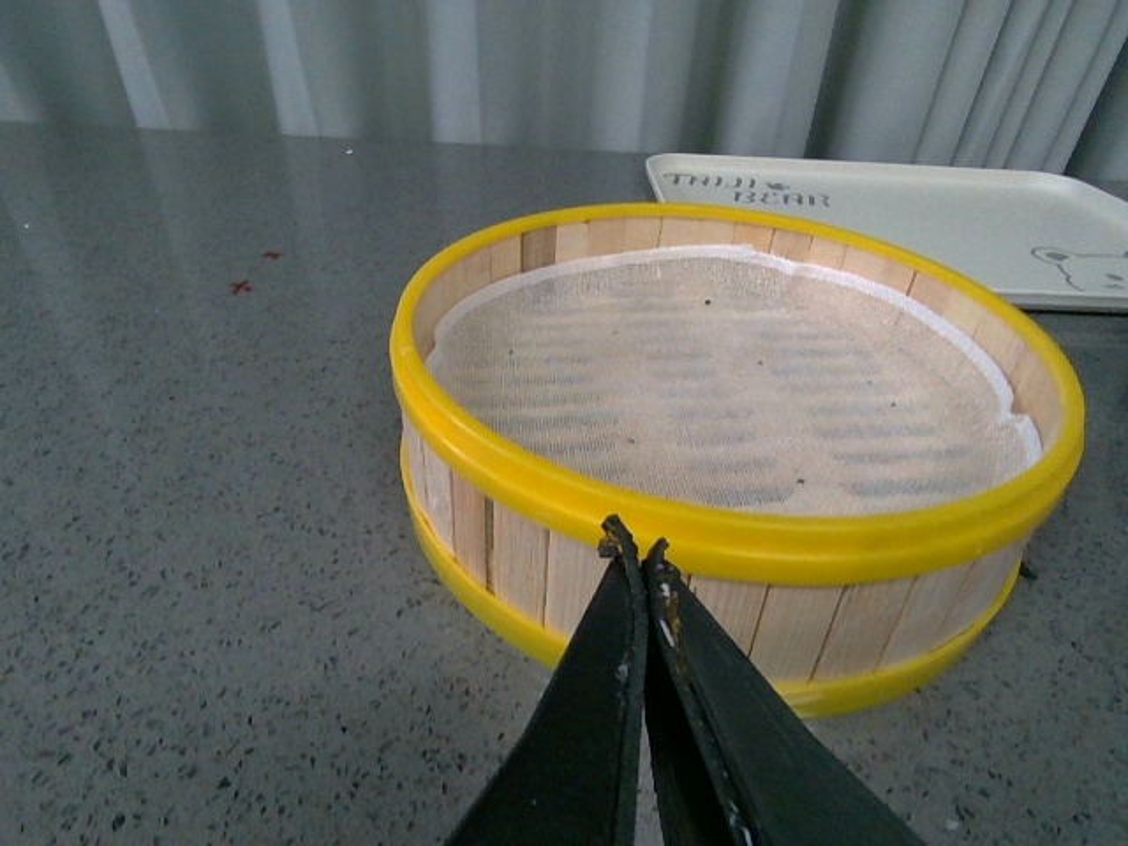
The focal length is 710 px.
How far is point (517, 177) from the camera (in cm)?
60.1
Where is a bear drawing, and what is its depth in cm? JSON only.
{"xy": [1090, 272], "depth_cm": 47.2}
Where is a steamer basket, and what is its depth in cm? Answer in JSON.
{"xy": [848, 608], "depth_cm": 16.2}
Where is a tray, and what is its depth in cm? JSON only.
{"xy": [1040, 238], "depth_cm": 53.0}
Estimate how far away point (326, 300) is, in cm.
37.6
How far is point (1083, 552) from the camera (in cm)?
24.3
